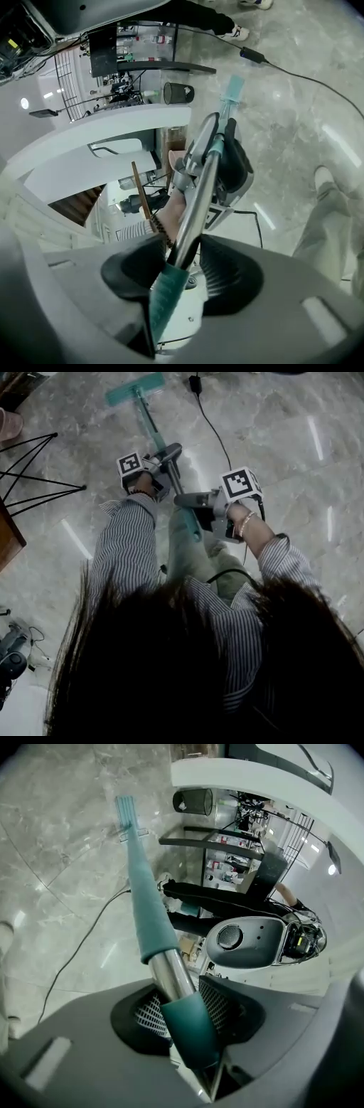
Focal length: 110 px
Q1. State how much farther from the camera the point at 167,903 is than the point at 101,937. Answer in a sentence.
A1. The point at 167,903 is farther by 626 millimeters.

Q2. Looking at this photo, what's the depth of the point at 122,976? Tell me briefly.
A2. 868 millimeters, roughly.

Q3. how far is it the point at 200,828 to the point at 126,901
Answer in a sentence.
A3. It comes to 993 millimeters.

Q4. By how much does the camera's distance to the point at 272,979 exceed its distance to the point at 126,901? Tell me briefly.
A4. Around 1800 millimeters, I think.

